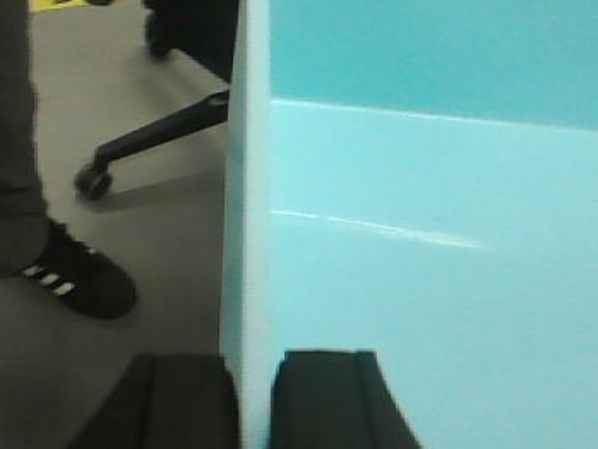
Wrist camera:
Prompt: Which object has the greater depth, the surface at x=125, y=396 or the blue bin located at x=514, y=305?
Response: That's the blue bin located at x=514, y=305.

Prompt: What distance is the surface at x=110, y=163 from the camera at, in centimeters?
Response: I'd estimate 149.0 cm.

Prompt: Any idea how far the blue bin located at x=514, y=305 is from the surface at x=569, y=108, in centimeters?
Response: 5.8 cm

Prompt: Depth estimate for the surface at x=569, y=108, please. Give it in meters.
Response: That's 0.244 m.

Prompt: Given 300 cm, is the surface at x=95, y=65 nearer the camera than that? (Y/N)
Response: Y.

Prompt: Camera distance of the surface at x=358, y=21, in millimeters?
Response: Somewhere near 212 mm.

